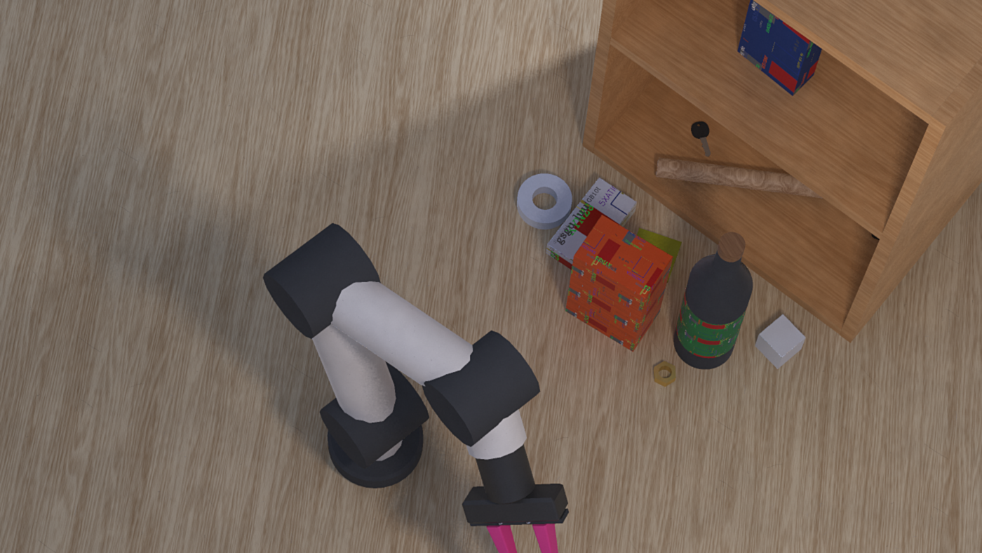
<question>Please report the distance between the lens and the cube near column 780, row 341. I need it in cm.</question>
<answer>Measured from the camera, the cube near column 780, row 341 is 309 centimetres away.</answer>
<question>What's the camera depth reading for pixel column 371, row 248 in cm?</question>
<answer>The camera is separated from pixel column 371, row 248 by 317 centimetres.</answer>
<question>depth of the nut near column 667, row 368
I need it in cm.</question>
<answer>The nut near column 667, row 368 lies at roughly 311 centimetres from the camera.</answer>
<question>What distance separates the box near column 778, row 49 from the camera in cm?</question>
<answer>The range from the camera to the box near column 778, row 49 is 286 centimetres.</answer>
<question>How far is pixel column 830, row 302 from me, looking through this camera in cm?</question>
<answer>The photo places pixel column 830, row 302 at a depth of 314 centimetres.</answer>
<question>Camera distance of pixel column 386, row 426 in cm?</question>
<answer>Relative to the camera, pixel column 386, row 426 sits at a depth of 293 centimetres.</answer>
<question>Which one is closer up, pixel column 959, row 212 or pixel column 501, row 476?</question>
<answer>Between pixel column 959, row 212 and pixel column 501, row 476, the one closer to the camera is pixel column 501, row 476.</answer>
